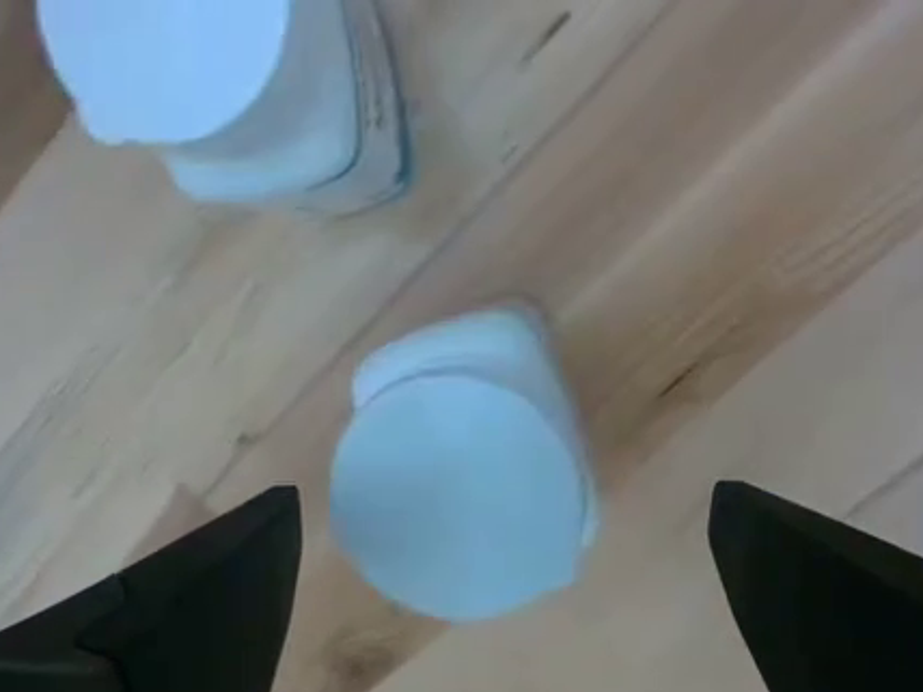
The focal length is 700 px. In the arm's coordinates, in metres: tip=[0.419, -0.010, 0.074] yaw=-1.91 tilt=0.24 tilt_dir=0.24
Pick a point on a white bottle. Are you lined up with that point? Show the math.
White bottle: pixel (244, 85)
Spot straight below the gripper: (504, 517)
Gap right in the image ≈ -0.037 m
Gap up in the image ≈ 0.065 m
Image right, in the arm's axes = (cos(yaw), sin(yaw)) = (cos(-1.91), sin(-1.91)) = (-0.333, -0.943)
Image up, in the arm's axes = (-sin(yaw), cos(yaw)) = (0.943, -0.333)
Move = gap right × image right + gap up × image up = -0.037 × (-0.333, -0.943) + 0.065 × (0.943, -0.333) = (0.074, 0.013) m
Goal = tip + move = (0.419, -0.010) + (0.074, 0.013) = (0.493, 0.003) m
Distance to move = √(0.074² + 0.013²) = 0.075 m
Lined up (within 0.02 m)? 0.075 ≥ 0.02, so no
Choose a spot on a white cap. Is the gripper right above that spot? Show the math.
White cap: pixel (162, 63)
Spot straight below the gripper: (504, 517)
Gap right in the image ≈ -0.050 m
Gap up in the image ≈ 0.068 m
Image right, in the arm's axes = (cos(yaw), sin(yaw)) = (cos(-1.91), sin(-1.91)) = (-0.333, -0.943)
Image up, in the arm's axes = (-sin(yaw), cos(yaw)) = (0.943, -0.333)
Move = gap right × image right + gap up × image up = -0.050 × (-0.333, -0.943) + 0.068 × (0.943, -0.333) = (0.081, 0.025) m
Goal = tip + move = (0.419, -0.010) + (0.081, 0.025) = (0.500, 0.015) m
Distance to move = √(0.081² + 0.025²) = 0.085 m
Lined up (within 0.02 m)? 0.085 ≥ 0.02, so no
